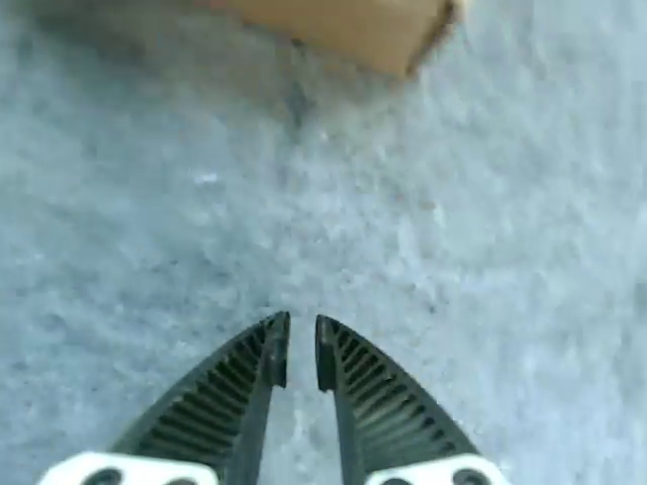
Tell me the distance from the viewpoint to the point at (101, 128).
About 13.7 centimeters.
What's the camera's distance to the point at (495, 430)?
13.7 centimeters, roughly.
depth check: the point at (88, 392) beyond the point at (624, 248)?
No
The point at (334, 290) is how far from the camera?
It's about 13.8 centimeters away.
Less than 20 centimeters between the lens and the point at (157, 72)?
Yes
Distance of the point at (50, 127) from the lens?
The camera is 13.5 centimeters from the point at (50, 127).
what's the real distance the point at (50, 127) to the point at (88, 392)
Close to 7.8 centimeters.
Measure how far the point at (101, 128) and the point at (495, 430) are from each other.
I get 14.9 centimeters.
